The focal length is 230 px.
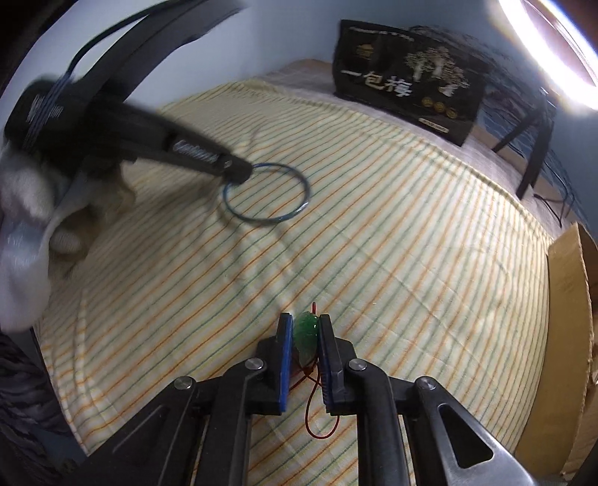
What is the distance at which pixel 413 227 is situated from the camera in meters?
0.166

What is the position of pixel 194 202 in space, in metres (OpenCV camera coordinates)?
(-0.090, -0.049, 0.176)

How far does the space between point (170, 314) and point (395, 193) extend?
7.92 inches

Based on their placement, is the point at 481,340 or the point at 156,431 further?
the point at 481,340

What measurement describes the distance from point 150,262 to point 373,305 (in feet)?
0.530

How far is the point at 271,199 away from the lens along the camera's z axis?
6.98 inches

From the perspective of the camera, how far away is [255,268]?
0.148m

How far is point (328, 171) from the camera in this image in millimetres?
196

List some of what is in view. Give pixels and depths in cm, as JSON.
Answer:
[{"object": "green pendant", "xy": [307, 336], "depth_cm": 11.2}]

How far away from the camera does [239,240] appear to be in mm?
158

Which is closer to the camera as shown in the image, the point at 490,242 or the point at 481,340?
the point at 481,340

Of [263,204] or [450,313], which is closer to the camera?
[450,313]

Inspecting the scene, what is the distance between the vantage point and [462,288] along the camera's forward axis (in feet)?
0.455

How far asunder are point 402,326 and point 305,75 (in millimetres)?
508

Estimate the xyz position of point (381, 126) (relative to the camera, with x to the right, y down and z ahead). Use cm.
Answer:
(10.4, -17.3, 24.9)

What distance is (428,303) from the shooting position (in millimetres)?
134

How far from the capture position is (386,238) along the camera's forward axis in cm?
16.1

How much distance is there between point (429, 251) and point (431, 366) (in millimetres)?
85
